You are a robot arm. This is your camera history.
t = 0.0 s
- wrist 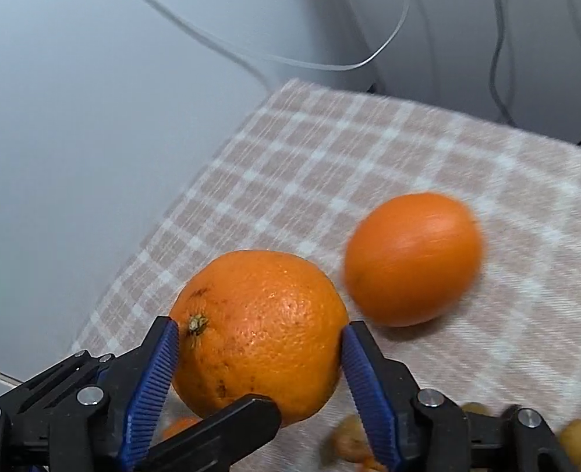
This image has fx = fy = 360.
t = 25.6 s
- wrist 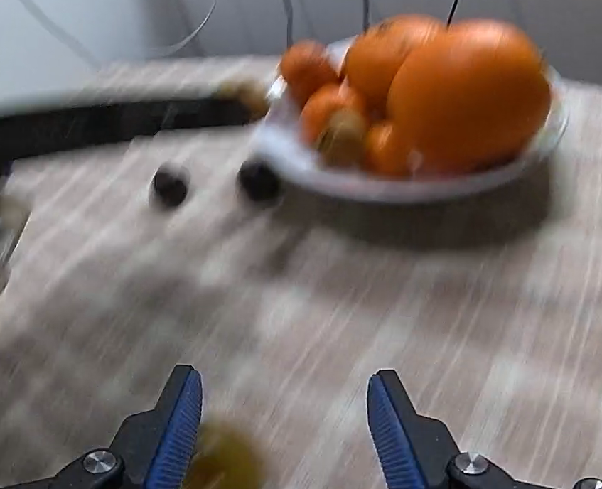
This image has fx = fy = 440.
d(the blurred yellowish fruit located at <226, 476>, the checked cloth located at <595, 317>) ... 15.1 cm
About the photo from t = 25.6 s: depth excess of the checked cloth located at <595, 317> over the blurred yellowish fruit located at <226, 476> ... 2.7 cm
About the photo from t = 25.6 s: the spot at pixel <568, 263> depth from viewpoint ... 16.7 cm
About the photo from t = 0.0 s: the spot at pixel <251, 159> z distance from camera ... 32.7 cm
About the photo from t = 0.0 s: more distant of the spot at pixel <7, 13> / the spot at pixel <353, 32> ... The spot at pixel <353, 32>
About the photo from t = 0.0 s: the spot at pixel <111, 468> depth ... 5.7 cm
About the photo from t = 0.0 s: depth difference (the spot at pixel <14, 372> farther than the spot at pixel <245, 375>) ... 17.0 cm
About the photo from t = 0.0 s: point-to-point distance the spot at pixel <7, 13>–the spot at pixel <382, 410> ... 34.1 cm
